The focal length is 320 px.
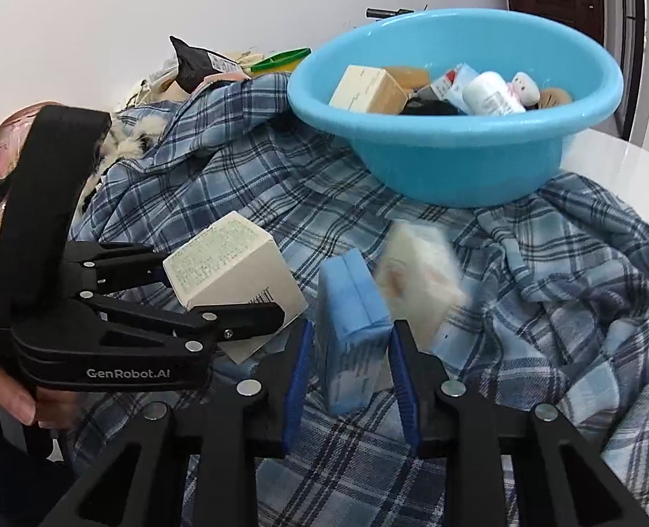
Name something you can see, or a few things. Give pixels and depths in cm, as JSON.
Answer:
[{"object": "plaid cloth", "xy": [581, 314], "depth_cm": 13.8}, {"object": "blue pack", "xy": [352, 314], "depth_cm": 10.6}, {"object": "tan carton", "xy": [370, 90], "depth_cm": 22.9}, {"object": "white pack", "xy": [419, 286], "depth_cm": 13.1}, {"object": "white bottle", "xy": [493, 93], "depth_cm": 18.6}]

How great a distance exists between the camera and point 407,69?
305mm

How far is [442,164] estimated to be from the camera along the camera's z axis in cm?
19.1

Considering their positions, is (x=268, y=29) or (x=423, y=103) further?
(x=268, y=29)

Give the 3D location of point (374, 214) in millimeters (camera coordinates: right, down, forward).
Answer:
(43, -43, 273)

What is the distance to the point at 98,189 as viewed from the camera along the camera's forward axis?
0.323m

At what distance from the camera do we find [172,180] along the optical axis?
0.345 metres

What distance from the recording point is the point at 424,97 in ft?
0.950

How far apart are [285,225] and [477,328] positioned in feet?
0.619

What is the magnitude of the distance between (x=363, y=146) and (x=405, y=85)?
0.479 ft

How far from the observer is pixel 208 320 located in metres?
0.136

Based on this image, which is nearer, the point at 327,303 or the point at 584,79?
the point at 327,303

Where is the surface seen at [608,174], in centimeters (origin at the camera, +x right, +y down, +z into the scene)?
(32.9, -10.0, 24.7)

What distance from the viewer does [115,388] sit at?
9.4 centimetres

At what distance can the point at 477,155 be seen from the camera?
6.85 inches

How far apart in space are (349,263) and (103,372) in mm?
106

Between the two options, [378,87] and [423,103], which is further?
[423,103]

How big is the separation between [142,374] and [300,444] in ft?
0.316
